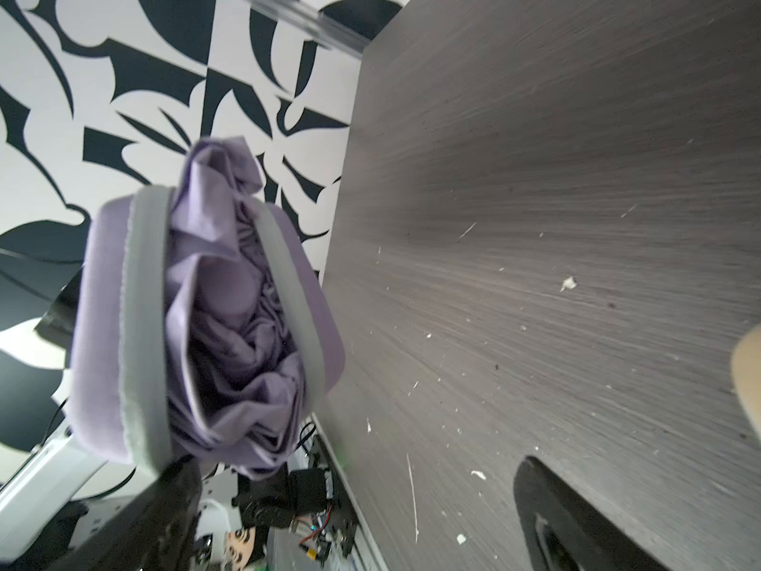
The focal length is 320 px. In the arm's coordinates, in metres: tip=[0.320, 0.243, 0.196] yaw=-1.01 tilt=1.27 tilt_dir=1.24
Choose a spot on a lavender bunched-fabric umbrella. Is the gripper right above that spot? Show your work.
Lavender bunched-fabric umbrella: at (183, 310)
Going straight down, the gripper lands at: (677, 454)
Gap right in the image ~ 0.008 m (as if seen from straight overhead; perspective puts the point's pixel left of the landing spot)
Gap up in the image ~ 0.035 m
Image right, in the arm's axes = (cos(yaw), sin(yaw)) = (cos(-1.01), sin(-1.01)) = (0.532, -0.847)
Image up, in the arm's axes = (-sin(yaw), cos(yaw)) = (0.847, 0.532)
Move = gap right * image right + gap up * image up = 0.008 * (0.532, -0.847) + 0.035 * (0.847, 0.532) = (0.034, 0.012) m
New position = tip + move = (0.320, 0.243) + (0.034, 0.012) = (0.354, 0.255) m
Length of the move = sqrt(0.034**2 + 0.012**2) = 0.036 m
Lined up (within 0.02 m)? 0.036 >= 0.02, so no
